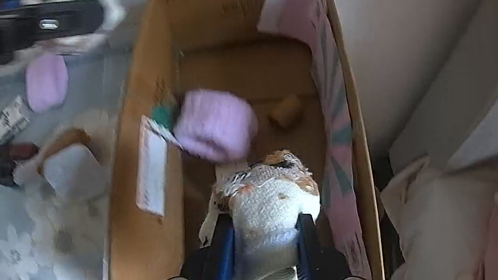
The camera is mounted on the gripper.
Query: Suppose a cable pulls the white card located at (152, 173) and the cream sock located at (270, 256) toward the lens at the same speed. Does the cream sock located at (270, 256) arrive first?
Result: Yes.
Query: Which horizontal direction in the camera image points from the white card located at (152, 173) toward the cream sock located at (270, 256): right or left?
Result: Right.
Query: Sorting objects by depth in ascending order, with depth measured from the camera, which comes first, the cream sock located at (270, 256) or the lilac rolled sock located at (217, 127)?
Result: The cream sock.
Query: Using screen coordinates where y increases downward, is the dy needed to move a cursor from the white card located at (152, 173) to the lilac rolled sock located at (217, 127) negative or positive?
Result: Negative.
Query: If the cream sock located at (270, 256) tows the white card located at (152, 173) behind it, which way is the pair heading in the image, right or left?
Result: Right.
